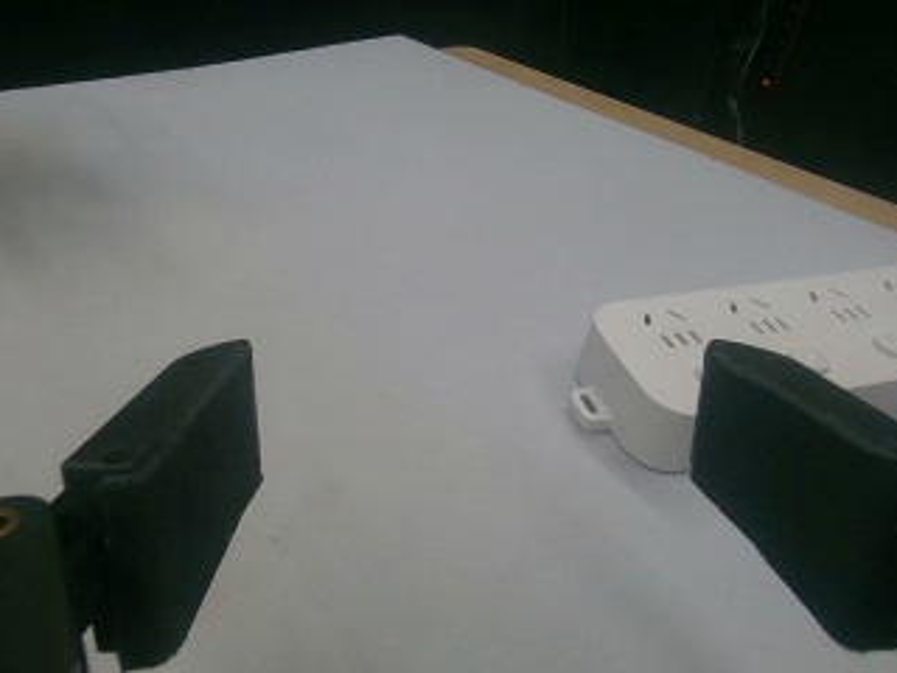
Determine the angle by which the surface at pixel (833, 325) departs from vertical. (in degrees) 89 degrees
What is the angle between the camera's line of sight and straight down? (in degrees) 51 degrees
